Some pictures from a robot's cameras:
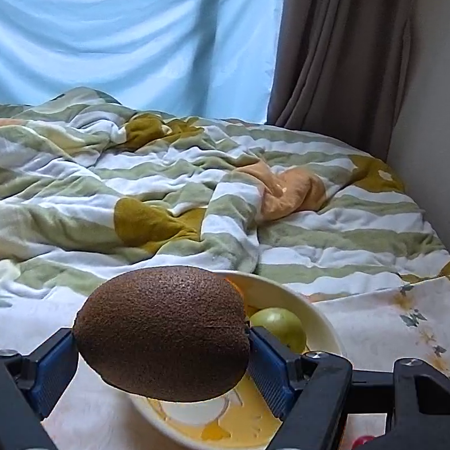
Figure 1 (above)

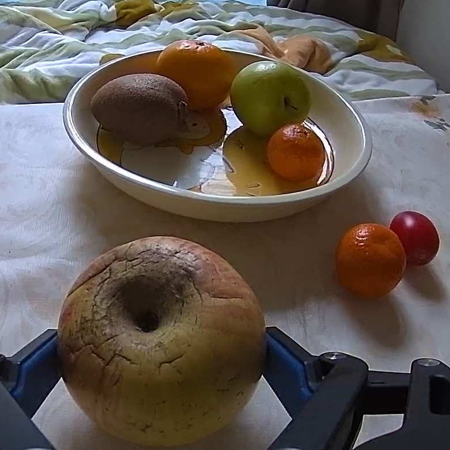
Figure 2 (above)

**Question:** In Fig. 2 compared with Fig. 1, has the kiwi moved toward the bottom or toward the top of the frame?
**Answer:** Toward the top

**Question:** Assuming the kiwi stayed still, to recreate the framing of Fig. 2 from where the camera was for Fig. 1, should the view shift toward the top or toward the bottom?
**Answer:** Toward the bottom

